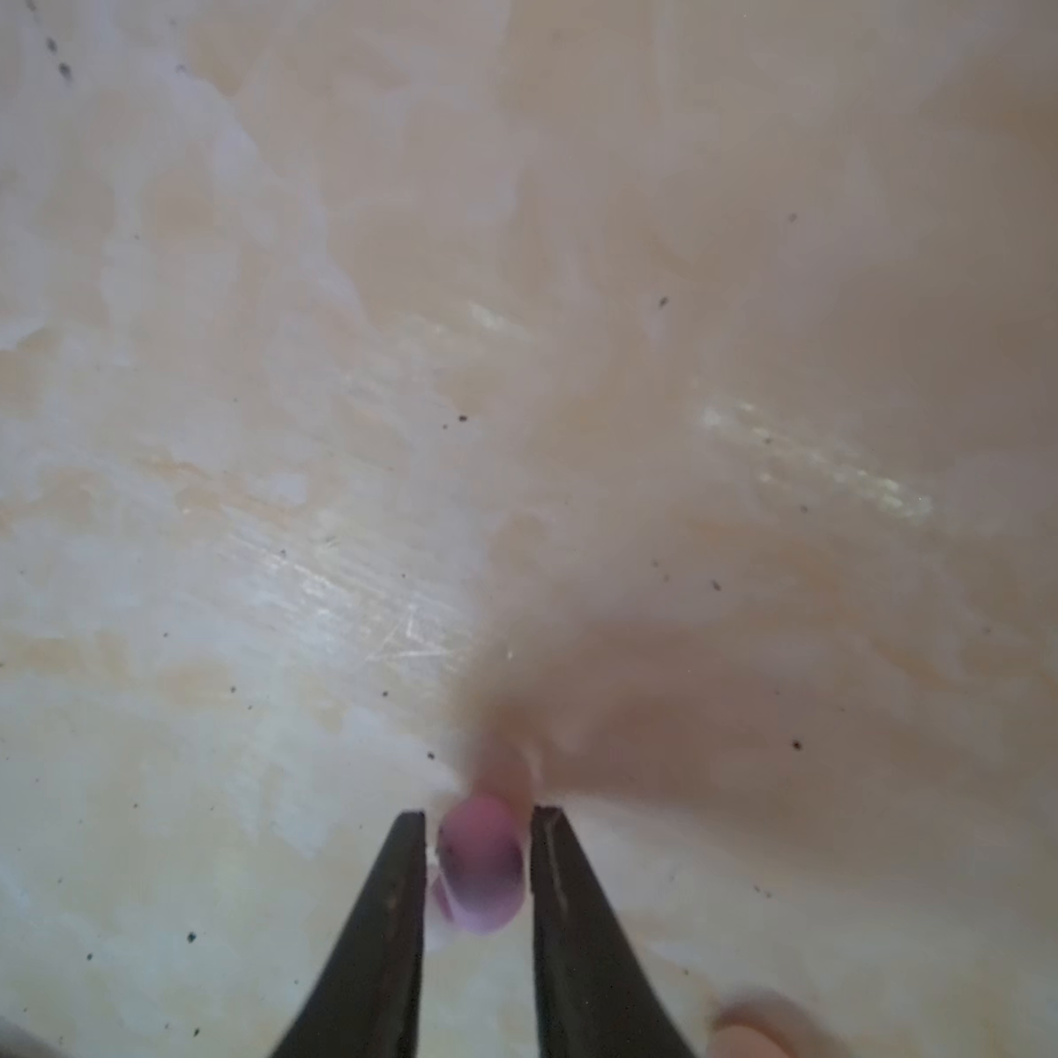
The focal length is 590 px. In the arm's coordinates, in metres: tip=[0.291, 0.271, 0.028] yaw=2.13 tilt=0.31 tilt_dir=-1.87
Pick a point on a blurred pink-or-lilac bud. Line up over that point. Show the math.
Blurred pink-or-lilac bud: at (479, 865)
Spot straight below the gripper: (477, 841)
Offset right in the picture ~ 0.001 m
Offset up in the picture ~ -0.002 m
Picture right, in the arm's axes = (cos(yaw), sin(yaw)) = (cos(2.13), sin(2.13)) = (-0.531, 0.848)
Picture up, in the arm's axes = (-sin(yaw), cos(yaw)) = (-0.848, -0.531)
Move = offset right * picture right + offset up * picture up = 0.001 * (-0.531, 0.848) + (-0.002) * (-0.848, -0.531) = (0.001, 0.002) m
Target = tip + move = (0.291, 0.271) + (0.001, 0.002) = (0.292, 0.273) m
Distance to move = sqrt(0.001**2 + 0.002**2) = 0.002 m
Lined up already (within 0.02 m)? 0.002 < 0.02, so yes
